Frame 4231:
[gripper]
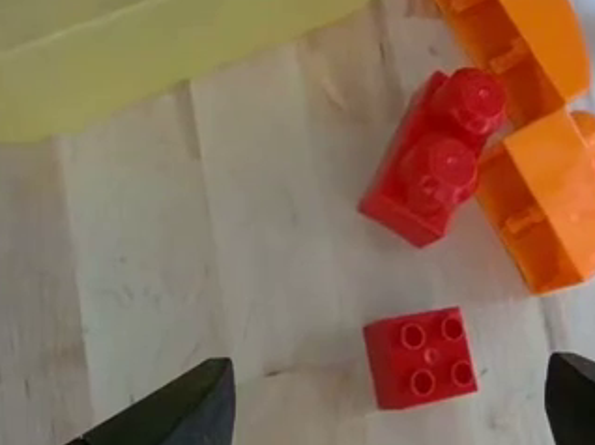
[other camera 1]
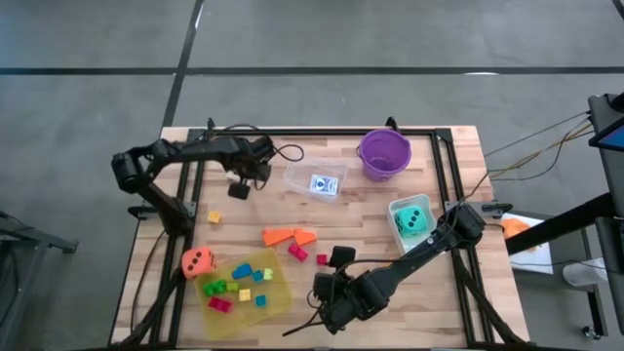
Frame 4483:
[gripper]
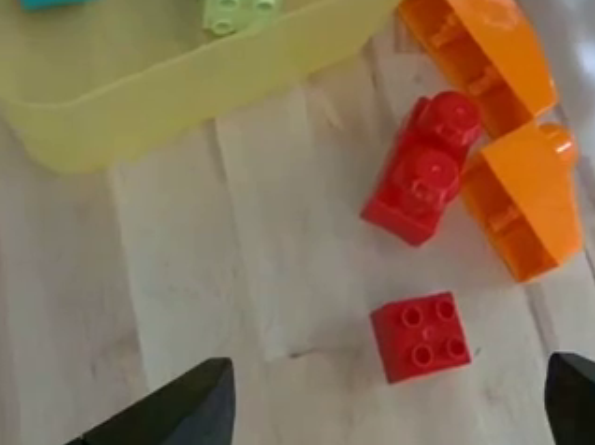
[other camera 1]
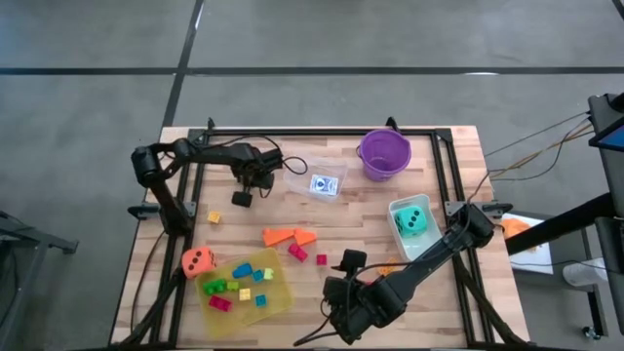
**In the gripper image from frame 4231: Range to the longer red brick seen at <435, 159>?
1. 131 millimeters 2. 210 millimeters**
2. 210 millimeters

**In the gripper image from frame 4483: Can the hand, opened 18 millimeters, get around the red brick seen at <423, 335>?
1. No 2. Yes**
1. No

